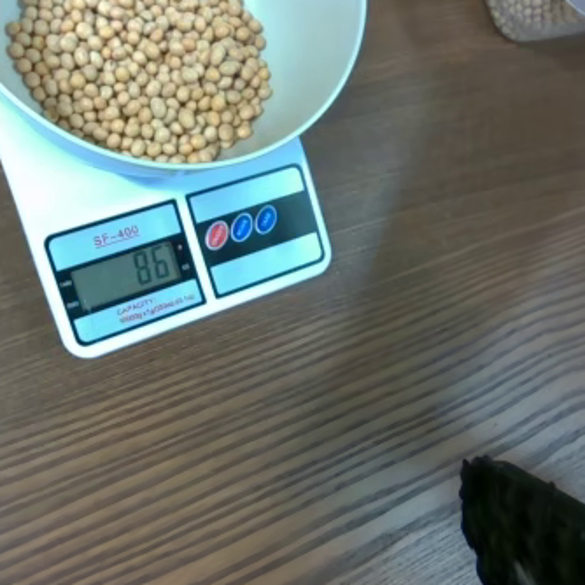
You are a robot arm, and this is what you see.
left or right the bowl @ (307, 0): Right.
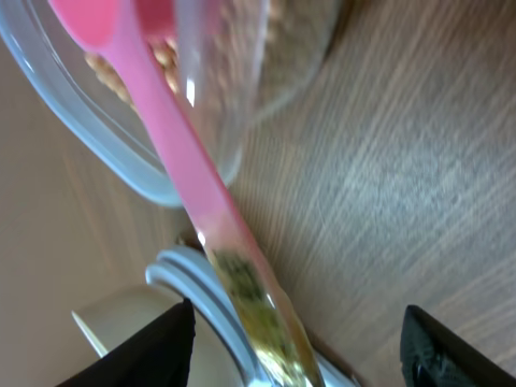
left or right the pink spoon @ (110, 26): Left.
